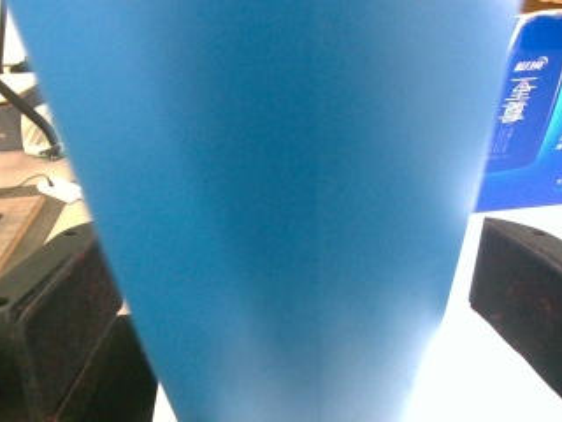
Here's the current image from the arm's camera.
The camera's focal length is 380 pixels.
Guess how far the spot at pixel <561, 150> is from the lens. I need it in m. 0.30 meters
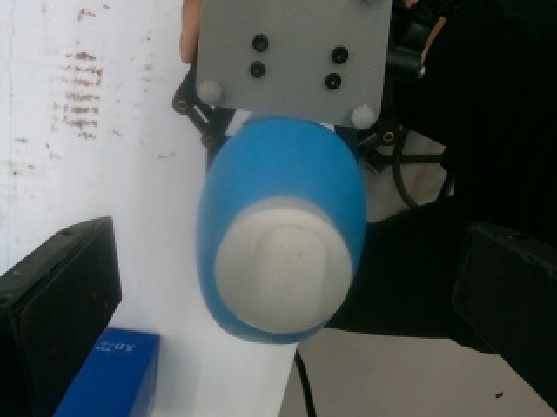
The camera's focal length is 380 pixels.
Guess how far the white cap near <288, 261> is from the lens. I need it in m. 0.09 meters
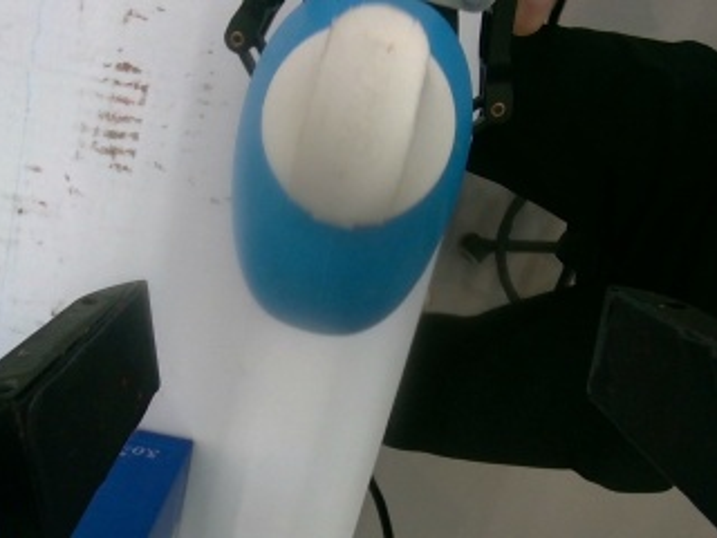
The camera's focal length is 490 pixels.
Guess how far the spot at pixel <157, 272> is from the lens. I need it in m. 0.34 meters
